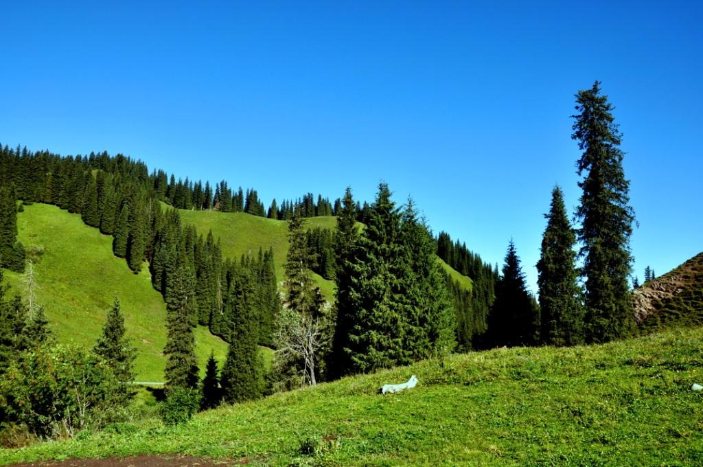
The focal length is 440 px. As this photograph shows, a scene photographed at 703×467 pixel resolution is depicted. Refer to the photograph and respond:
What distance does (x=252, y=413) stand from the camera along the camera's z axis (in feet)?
67.3

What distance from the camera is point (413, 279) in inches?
1483

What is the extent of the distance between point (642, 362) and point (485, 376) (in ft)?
18.6

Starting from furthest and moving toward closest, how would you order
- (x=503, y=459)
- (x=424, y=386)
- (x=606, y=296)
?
(x=606, y=296) → (x=424, y=386) → (x=503, y=459)

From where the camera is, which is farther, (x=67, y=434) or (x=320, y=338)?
(x=320, y=338)

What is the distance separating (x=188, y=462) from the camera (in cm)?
1358

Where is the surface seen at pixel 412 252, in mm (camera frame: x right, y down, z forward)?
(5643, 1753, 40625)

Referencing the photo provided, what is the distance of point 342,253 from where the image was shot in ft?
140

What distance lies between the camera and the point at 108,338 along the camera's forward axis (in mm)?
53750

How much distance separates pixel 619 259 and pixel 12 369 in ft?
147

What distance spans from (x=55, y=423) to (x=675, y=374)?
101 ft

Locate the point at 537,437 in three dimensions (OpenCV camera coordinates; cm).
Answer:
(495, 542, 1161)

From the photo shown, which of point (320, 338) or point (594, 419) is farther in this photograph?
point (320, 338)

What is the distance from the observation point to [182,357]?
64062mm

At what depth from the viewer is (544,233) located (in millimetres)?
49188

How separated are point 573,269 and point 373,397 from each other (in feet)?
119

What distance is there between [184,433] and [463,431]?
11.4 metres

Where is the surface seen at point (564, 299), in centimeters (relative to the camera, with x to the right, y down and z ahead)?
(2268, 697, 4653)

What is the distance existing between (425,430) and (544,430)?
3.44m

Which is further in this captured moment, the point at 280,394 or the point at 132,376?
the point at 132,376

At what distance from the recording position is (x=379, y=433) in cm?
1382

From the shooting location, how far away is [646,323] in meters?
29.5

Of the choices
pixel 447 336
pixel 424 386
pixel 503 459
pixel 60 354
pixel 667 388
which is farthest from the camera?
pixel 447 336
